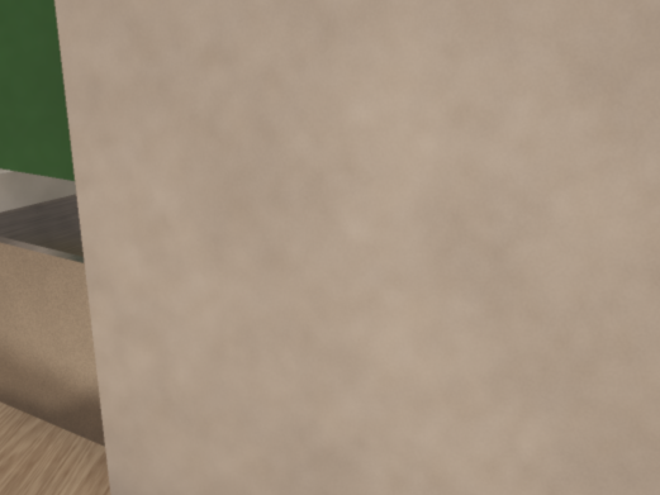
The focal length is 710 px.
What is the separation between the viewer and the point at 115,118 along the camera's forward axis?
314 millimetres

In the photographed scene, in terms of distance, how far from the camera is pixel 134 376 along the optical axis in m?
0.35

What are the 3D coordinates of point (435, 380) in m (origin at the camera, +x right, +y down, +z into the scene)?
(0.039, 0.050, 0.264)

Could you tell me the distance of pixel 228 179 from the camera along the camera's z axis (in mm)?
290

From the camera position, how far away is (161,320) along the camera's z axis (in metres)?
0.33

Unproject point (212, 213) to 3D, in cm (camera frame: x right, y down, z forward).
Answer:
(-5.0, -1.4, 29.9)

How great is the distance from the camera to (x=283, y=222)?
282 millimetres

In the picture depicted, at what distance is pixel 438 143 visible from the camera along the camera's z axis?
0.24 m

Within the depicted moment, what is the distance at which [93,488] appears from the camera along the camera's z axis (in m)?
0.42

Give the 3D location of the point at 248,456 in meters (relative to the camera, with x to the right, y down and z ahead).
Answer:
(-0.038, 0.098, 0.326)

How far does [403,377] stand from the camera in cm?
27.1

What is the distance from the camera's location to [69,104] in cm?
32.7
